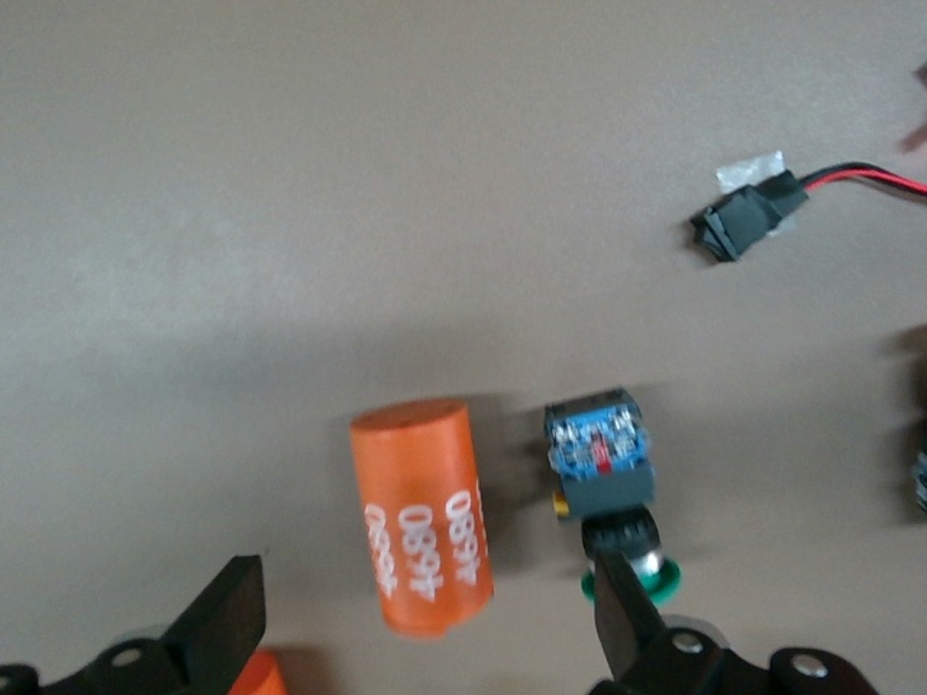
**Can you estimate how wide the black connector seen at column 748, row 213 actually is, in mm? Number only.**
19

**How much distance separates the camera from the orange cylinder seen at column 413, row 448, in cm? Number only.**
19.5

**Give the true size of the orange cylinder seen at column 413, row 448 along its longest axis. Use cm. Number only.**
8.7

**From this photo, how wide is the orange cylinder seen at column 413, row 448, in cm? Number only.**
4.3

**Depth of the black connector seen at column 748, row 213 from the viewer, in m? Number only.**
0.200

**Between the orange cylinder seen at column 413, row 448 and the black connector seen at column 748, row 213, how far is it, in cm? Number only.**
14.6

